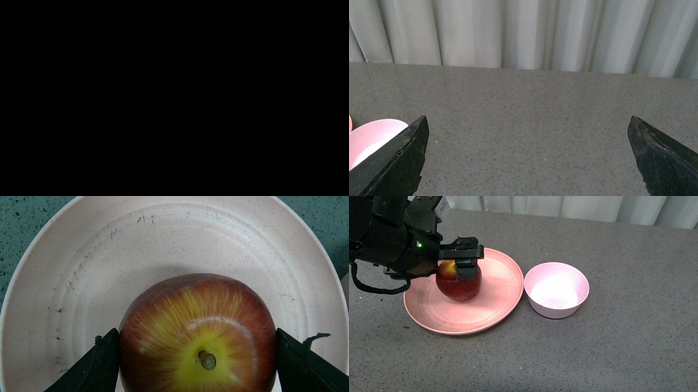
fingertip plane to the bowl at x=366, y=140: 0.231 meters
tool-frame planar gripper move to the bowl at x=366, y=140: Left by 0.255 meters / down by 0.261 meters
